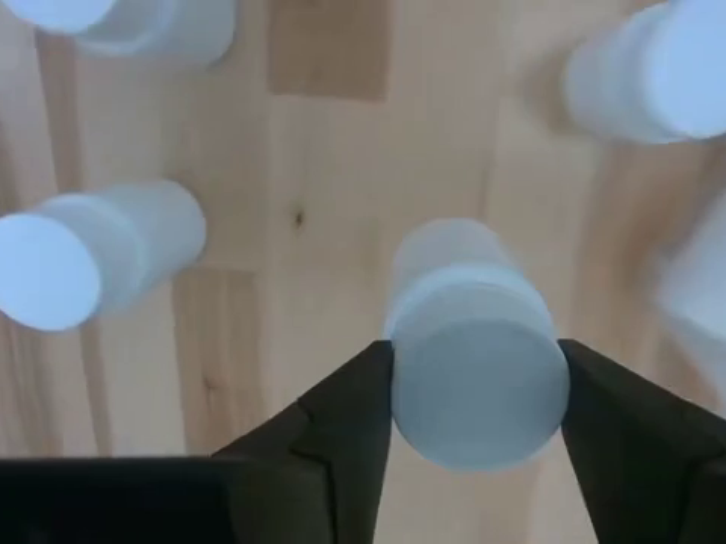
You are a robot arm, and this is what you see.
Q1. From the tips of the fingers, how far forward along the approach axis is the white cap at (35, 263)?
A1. 3.5 cm

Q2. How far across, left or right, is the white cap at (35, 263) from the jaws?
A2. 12.3 cm left

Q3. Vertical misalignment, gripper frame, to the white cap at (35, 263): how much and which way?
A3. 1.0 cm up

